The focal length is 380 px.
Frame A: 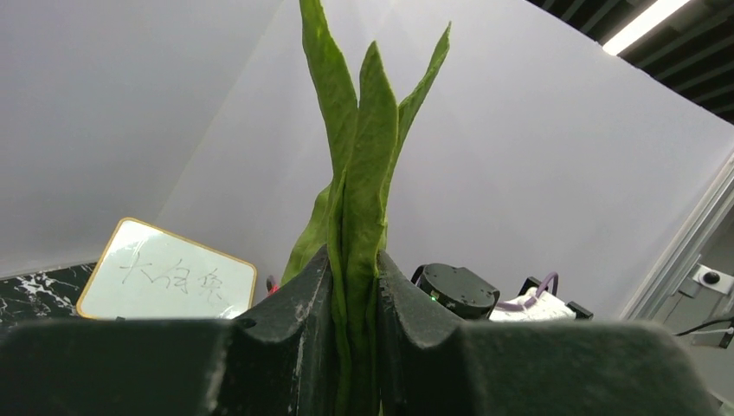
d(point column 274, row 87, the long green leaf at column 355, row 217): 86 cm
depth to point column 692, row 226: 74 cm
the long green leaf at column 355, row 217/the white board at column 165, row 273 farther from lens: The white board
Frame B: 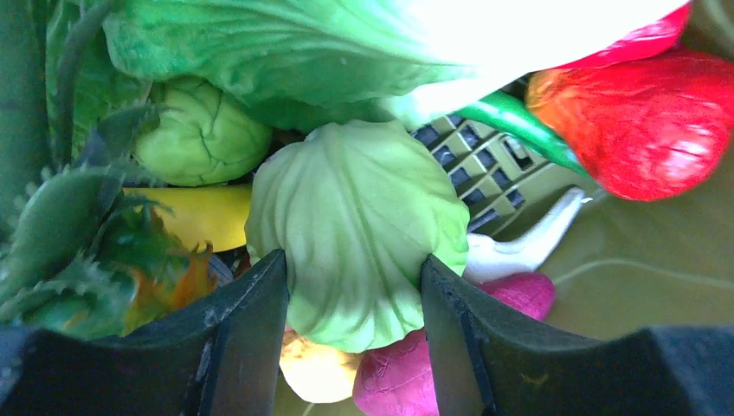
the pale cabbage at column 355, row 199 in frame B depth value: 13 cm
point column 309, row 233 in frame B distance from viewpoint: 13 cm
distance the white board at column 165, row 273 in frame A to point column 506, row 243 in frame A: 70 cm
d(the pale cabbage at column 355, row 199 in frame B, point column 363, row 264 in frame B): 2 cm
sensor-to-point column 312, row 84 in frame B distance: 13 cm
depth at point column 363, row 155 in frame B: 14 cm
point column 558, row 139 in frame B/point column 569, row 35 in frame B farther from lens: Point column 558, row 139 in frame B
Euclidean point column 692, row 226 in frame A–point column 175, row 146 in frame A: 111 cm
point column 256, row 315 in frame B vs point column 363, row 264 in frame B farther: Point column 363, row 264 in frame B
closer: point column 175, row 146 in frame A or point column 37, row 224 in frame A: Point column 37, row 224 in frame A
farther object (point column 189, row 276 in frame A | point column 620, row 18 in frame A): Point column 620, row 18 in frame A
